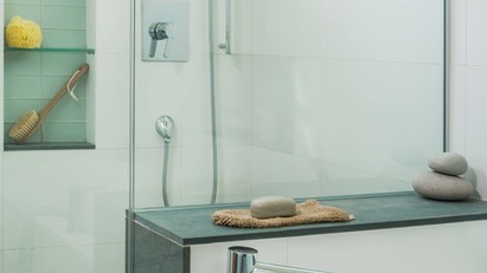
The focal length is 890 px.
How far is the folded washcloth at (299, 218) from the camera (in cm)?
209.0
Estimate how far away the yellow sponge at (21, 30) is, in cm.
204.7
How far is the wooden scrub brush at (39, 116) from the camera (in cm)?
204.7
